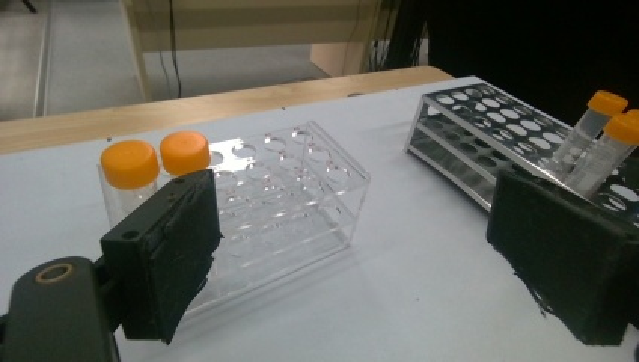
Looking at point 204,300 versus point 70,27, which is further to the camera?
point 70,27

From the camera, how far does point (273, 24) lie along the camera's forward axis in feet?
4.918

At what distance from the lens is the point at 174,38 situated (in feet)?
4.325

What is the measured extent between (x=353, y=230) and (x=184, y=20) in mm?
1388

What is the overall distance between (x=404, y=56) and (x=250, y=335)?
1.525 meters

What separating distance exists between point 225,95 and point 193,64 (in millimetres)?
1840

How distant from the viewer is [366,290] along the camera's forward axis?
0.238m

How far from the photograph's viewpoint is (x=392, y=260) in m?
0.262

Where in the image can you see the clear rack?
[287, 196]

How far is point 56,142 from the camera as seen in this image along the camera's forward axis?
0.346 metres

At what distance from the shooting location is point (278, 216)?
19.2 cm

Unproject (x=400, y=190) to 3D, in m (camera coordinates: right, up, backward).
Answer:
(0.083, -0.011, -0.329)

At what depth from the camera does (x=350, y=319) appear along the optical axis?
0.720 feet

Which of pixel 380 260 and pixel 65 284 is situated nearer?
pixel 65 284

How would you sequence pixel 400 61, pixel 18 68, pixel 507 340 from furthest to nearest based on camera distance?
pixel 18 68
pixel 400 61
pixel 507 340

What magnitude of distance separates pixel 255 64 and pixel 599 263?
7.576 ft

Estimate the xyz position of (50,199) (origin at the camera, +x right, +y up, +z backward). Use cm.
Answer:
(-21.7, -1.6, -26.2)

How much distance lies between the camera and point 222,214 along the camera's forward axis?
0.183 meters
